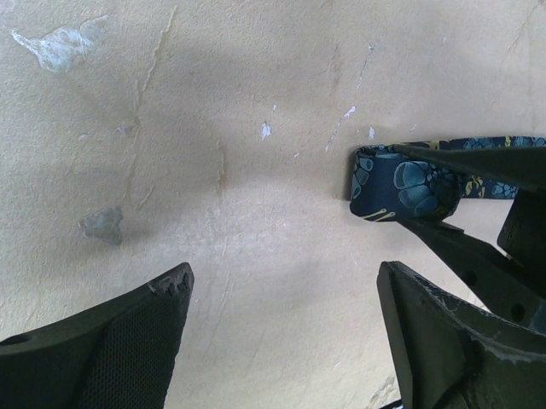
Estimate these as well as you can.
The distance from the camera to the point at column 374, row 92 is 21 centimetres.
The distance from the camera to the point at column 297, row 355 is 24 centimetres.
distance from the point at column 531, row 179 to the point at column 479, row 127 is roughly 14 centimetres
